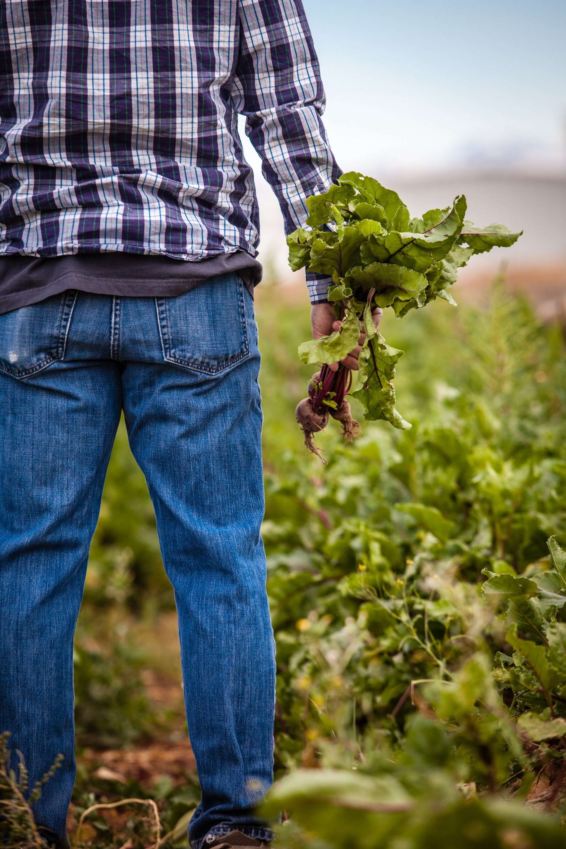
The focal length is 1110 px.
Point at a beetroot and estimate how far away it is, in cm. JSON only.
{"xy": [327, 406], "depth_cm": 204.8}
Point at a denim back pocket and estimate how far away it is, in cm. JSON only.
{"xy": [205, 325], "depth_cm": 187.8}
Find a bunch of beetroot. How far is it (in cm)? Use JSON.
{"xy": [376, 279], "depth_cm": 189.6}
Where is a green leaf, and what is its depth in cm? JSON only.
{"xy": [378, 377], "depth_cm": 193.6}
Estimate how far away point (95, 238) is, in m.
1.81
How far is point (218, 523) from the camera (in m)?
1.89
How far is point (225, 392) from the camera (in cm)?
190.3
